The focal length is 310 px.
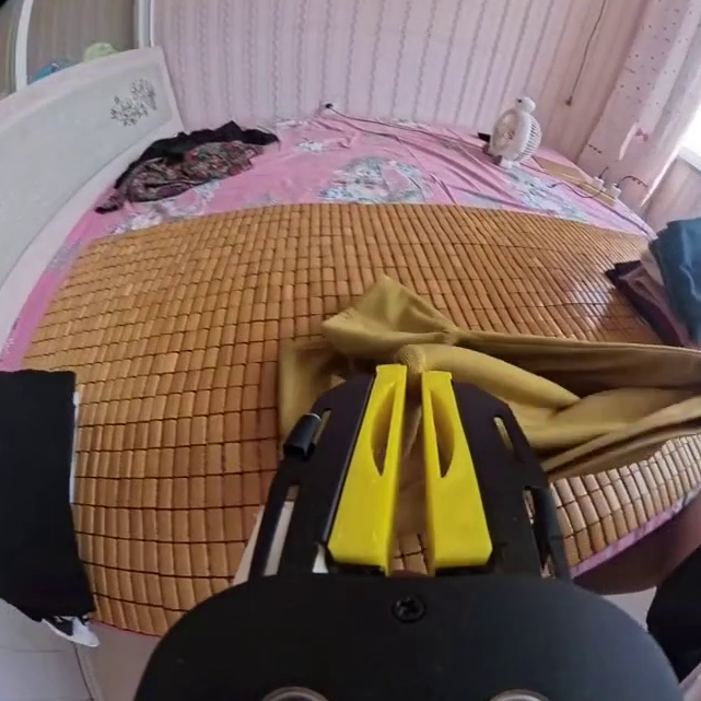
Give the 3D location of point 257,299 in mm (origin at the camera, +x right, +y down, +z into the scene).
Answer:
(-163, -89, 530)

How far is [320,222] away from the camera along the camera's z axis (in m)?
0.692

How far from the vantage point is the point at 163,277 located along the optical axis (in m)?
0.591

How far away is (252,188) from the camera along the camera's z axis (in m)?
0.833

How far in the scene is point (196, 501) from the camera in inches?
13.03

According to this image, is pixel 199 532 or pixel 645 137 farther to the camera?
pixel 645 137

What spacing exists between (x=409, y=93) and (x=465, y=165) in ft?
2.856

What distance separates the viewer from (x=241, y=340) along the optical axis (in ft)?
1.568

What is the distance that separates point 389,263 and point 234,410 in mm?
393

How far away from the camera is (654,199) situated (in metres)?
1.091

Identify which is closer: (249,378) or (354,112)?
(249,378)

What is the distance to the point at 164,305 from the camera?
21.05 inches

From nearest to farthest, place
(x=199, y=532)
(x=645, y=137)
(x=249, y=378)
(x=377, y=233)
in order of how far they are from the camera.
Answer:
(x=199, y=532)
(x=249, y=378)
(x=377, y=233)
(x=645, y=137)

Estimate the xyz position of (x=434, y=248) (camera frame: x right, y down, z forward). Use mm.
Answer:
(176, -224, 634)

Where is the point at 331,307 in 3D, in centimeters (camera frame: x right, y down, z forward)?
(-3.2, -7.0, 51.2)

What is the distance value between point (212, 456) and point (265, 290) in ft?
0.974

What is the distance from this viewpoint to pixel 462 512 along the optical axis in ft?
0.208

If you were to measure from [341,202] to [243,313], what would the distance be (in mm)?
439

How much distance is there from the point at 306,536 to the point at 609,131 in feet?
8.268

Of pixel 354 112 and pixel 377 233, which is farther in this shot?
pixel 354 112

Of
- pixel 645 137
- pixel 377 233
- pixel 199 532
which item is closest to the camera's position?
pixel 199 532

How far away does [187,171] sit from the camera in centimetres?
86.9

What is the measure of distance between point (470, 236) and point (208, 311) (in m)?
0.589
